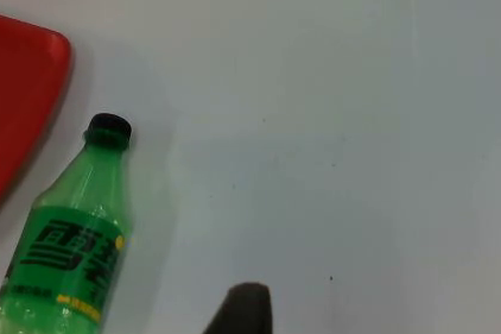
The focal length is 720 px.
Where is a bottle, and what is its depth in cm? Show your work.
Pixel: (56, 287)
Edge pixels: (16, 249), (112, 279)
Apparent size = √((112 − 16)² + (279 − 249)²) = 101 px
True size ≈ 6.0 cm
Depth = focal length × true size ÷ apparent size = 720 × 6.0 ÷ 101 = 42.8 cm
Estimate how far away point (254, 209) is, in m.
0.515
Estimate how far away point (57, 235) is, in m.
0.440
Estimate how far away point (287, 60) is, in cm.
59.2
